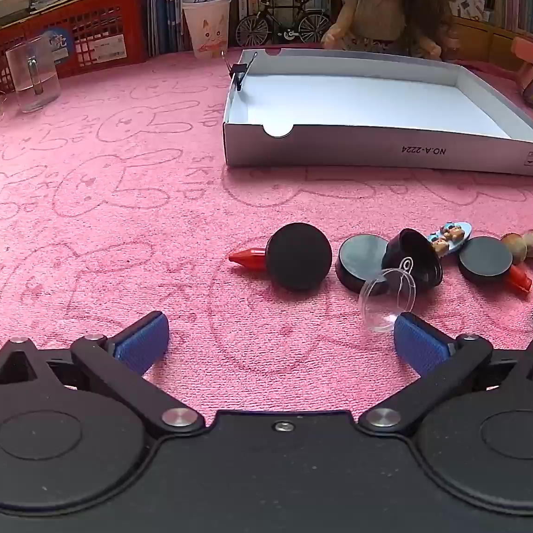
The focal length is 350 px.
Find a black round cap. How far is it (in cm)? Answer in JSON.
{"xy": [299, 256], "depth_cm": 16.9}
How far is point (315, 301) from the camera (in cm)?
16.8
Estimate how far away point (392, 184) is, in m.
0.24
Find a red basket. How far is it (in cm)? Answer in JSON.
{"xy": [68, 38], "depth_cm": 45.8}
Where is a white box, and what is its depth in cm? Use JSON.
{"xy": [379, 152], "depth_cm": 24.3}
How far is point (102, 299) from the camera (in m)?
0.17
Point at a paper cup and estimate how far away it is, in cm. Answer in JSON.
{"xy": [205, 10], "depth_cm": 42.6}
